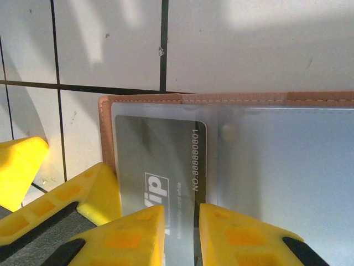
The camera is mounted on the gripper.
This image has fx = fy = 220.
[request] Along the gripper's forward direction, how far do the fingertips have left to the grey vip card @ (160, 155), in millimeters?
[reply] 19 mm
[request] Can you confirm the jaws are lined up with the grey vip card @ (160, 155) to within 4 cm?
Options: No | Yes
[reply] Yes
